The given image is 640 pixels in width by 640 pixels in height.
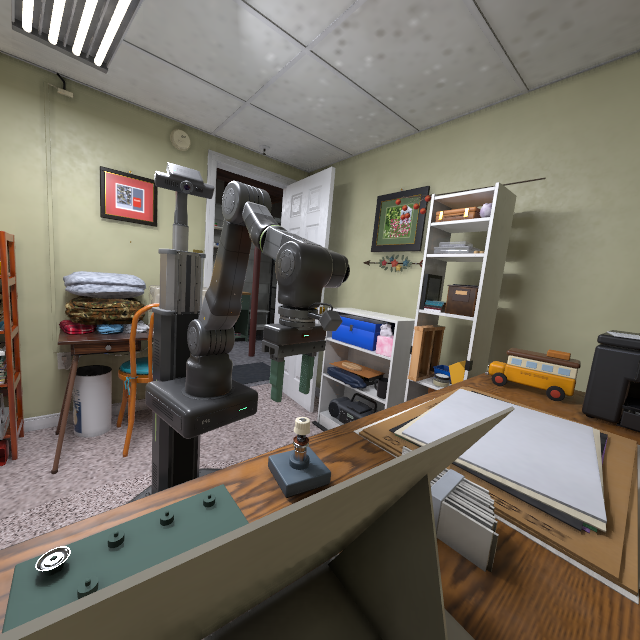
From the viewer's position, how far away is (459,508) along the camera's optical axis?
0.424 meters

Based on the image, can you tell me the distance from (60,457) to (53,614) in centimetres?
225.7

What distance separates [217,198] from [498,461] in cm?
518.7

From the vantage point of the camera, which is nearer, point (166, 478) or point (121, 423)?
point (166, 478)

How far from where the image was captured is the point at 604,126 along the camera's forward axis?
131.0 centimetres

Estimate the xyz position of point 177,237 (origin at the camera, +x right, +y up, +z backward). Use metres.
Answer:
(-0.502, 0.290, -1.020)

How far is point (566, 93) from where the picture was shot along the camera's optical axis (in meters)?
1.408

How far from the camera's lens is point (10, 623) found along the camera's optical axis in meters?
0.285

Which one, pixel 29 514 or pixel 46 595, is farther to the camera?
pixel 29 514

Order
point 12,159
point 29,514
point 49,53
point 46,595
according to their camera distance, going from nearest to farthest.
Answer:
point 46,595
point 29,514
point 49,53
point 12,159

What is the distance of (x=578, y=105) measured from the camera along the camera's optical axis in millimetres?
1376

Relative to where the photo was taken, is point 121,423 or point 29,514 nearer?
point 29,514

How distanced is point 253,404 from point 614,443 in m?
1.029

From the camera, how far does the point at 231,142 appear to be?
7.962 feet

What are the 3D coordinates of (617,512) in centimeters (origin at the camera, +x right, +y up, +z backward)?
(52.3, -33.9, -51.0)

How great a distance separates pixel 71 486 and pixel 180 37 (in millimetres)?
2274

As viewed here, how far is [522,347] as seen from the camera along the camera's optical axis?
156.7 cm

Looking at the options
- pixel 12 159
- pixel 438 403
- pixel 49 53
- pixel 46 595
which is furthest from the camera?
pixel 12 159

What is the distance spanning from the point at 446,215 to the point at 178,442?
162.3 centimetres

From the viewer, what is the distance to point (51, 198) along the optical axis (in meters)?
1.792

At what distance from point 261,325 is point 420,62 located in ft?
14.302

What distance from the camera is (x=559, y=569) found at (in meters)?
0.405

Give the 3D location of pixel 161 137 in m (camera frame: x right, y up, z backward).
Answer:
(-1.156, 1.331, -2.114)
